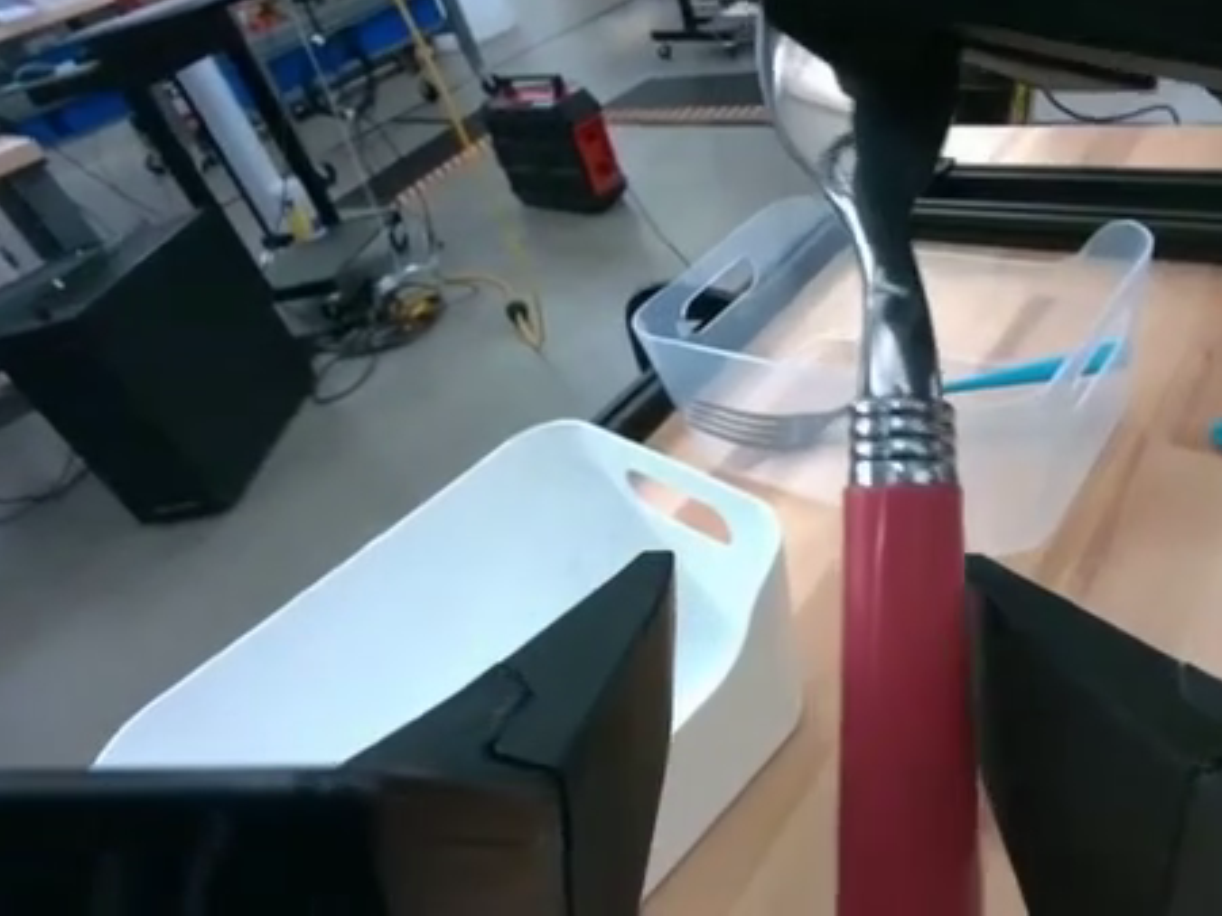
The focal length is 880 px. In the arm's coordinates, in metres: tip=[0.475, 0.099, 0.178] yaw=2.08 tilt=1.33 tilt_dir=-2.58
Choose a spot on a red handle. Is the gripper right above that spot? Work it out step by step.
Red handle: pixel (906, 673)
Going straight down, the gripper lands: below the image
Offset right in the image ≈ 0.009 m
Offset up in the image ≈ -0.017 m, after correcting for the viewing angle (in raw pixels, the point is above the landing spot)
Image right, in the arm's axes = (cos(yaw), sin(yaw)) = (cos(2.08), sin(2.08)) = (-0.487, 0.873)
Image up, in the arm's axes = (-sin(yaw), cos(yaw)) = (-0.873, -0.487)
Move = offset right · image right + offset up · image up = 0.009 · (-0.487, 0.873) + (-0.017) · (-0.873, -0.487) = (0.010, 0.016) m
Goal = tip + move = (0.475, 0.099) + (0.010, 0.016) = (0.485, 0.115) m
Length of the move = √(0.010² + 0.016²) = 0.019 m
Lined up (within 0.02 m)? 0.019 < 0.02, so yes
